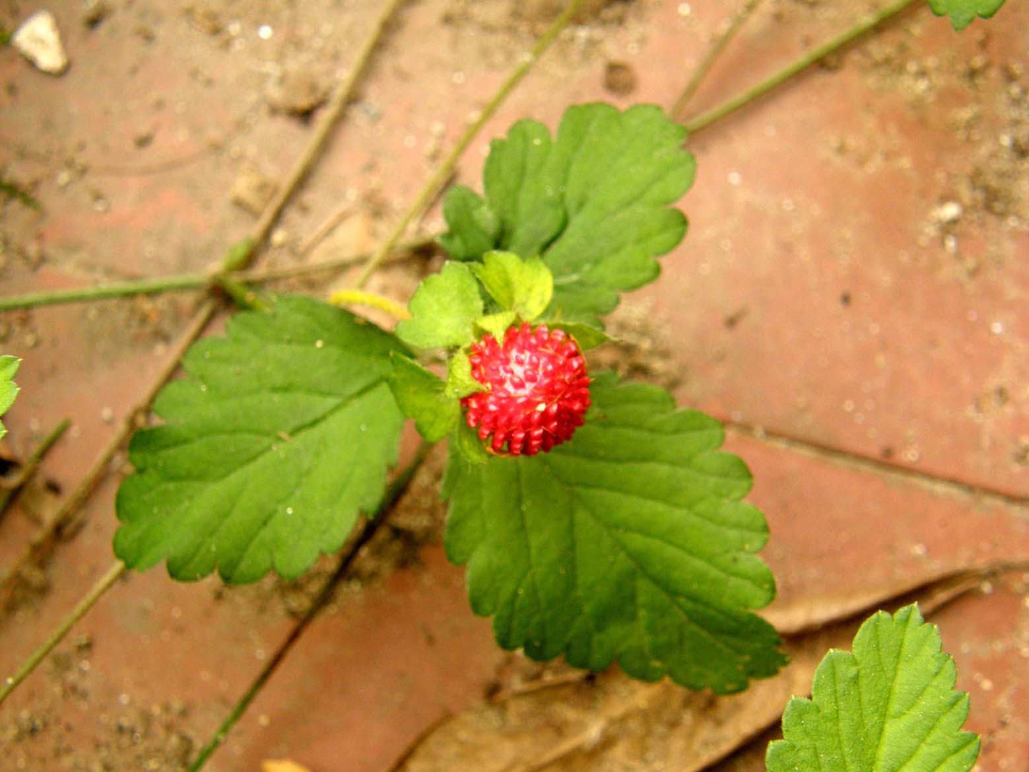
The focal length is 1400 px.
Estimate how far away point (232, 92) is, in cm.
15.4
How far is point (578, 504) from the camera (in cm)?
12.6
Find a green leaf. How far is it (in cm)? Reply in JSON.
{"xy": [620, 545], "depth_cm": 12.5}
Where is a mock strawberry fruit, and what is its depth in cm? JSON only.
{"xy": [527, 390], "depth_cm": 10.5}
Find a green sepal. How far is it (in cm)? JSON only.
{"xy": [423, 397], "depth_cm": 11.1}
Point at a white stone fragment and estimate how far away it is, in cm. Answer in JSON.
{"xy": [41, 42], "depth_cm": 15.4}
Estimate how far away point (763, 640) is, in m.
0.126
